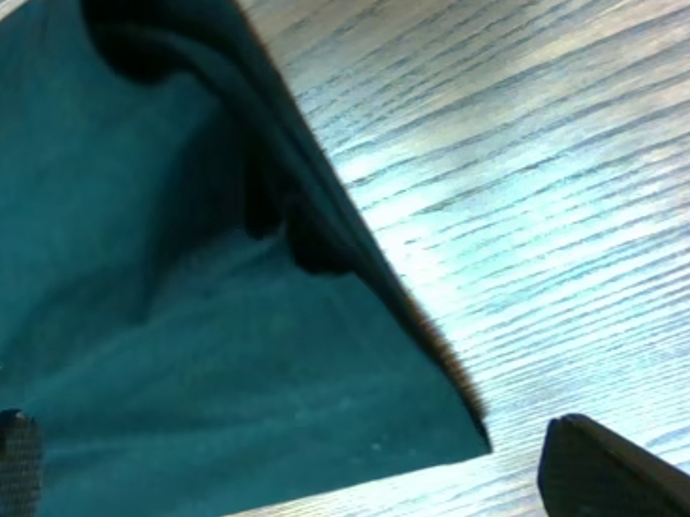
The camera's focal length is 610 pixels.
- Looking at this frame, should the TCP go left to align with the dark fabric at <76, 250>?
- yep
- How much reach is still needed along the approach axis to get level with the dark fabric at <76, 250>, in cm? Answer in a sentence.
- The remaining forward travel before the fingers are even with the dark fabric at <76, 250> is 8.9 cm.
